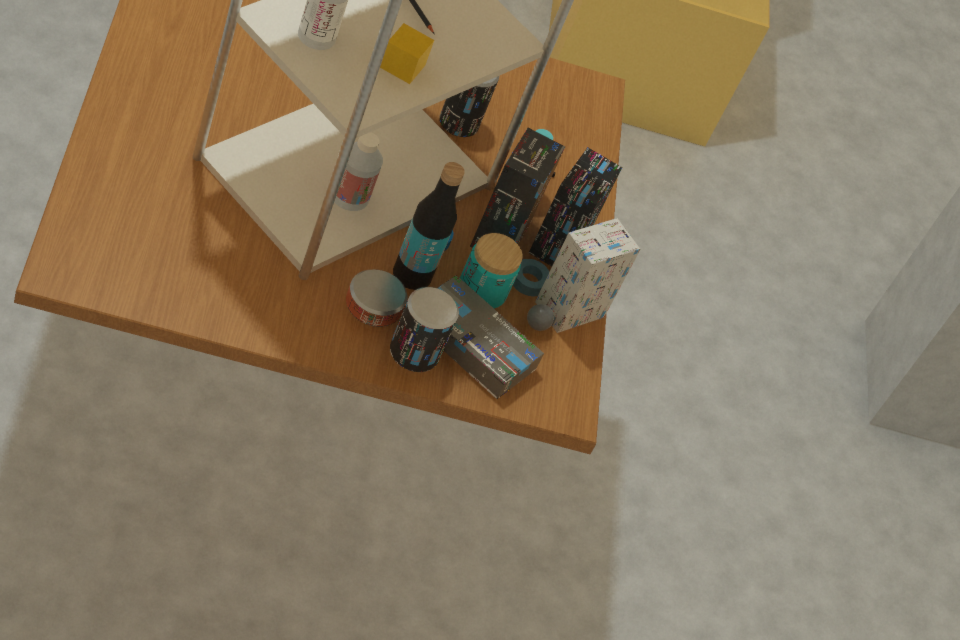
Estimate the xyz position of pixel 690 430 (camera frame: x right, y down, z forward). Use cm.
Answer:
(43.3, 22.8, 391.6)

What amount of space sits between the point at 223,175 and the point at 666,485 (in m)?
1.358

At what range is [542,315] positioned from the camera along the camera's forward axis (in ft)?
9.164

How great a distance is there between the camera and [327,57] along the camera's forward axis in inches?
102.97

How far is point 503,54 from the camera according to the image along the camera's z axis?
272.3cm

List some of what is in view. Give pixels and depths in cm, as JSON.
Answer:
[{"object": "cube", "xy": [406, 53], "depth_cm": 259.5}, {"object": "jar", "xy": [493, 267], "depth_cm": 274.6}]

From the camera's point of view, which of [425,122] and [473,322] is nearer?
[473,322]

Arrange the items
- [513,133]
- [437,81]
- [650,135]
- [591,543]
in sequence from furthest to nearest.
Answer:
[650,135] > [591,543] > [513,133] > [437,81]

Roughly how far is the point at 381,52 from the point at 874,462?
6.445ft

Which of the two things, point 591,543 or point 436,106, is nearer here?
point 436,106

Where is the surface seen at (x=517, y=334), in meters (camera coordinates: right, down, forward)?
(0.054, 0.021, 2.752)

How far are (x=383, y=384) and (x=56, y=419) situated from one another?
1.046 meters

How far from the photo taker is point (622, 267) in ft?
9.094

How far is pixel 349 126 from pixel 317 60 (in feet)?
0.463

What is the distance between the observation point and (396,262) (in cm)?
279.8

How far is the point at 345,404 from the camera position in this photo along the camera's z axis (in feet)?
12.159

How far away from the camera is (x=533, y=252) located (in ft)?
9.544

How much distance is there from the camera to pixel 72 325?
3.638m
